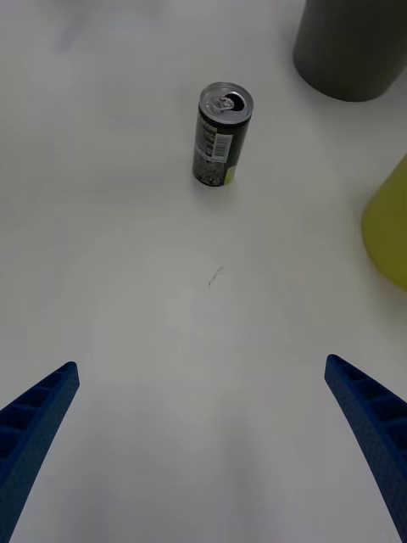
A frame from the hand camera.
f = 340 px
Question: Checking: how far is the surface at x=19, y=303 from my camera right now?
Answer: Roughly 313 millimetres from the viewpoint.

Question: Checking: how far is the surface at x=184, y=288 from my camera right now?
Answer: Roughly 342 millimetres from the viewpoint.

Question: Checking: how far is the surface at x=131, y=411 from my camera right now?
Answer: Roughly 293 millimetres from the viewpoint.

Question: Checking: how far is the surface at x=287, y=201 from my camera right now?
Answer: Roughly 400 millimetres from the viewpoint.

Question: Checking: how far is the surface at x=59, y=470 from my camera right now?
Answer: Roughly 270 millimetres from the viewpoint.

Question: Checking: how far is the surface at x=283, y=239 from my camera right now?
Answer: Roughly 380 millimetres from the viewpoint.

